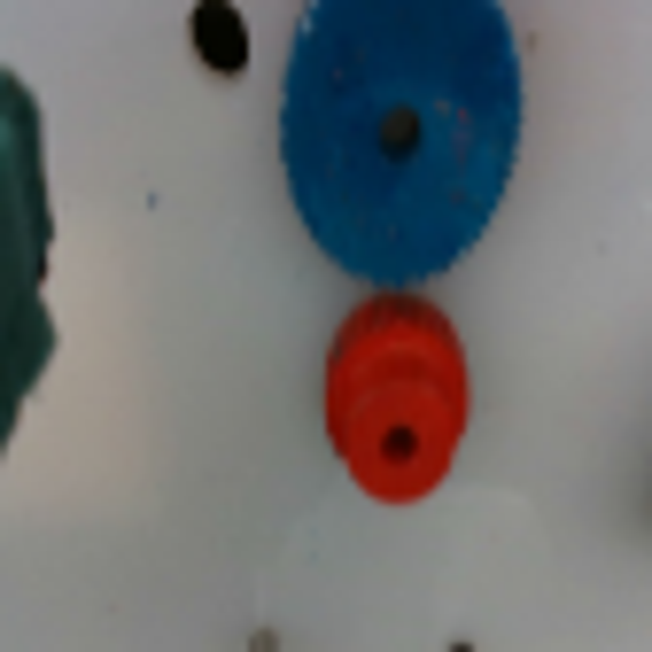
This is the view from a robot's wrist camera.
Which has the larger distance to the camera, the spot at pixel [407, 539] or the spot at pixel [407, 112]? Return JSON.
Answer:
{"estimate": "spot at pixel [407, 539]"}
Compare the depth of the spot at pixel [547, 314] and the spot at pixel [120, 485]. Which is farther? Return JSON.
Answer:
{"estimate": "spot at pixel [120, 485]"}
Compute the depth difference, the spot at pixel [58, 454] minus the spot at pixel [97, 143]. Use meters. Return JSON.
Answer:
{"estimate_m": 0.067}
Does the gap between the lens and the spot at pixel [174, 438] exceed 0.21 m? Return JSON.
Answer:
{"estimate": true}
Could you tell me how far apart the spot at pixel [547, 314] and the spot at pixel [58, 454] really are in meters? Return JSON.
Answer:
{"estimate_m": 0.298}
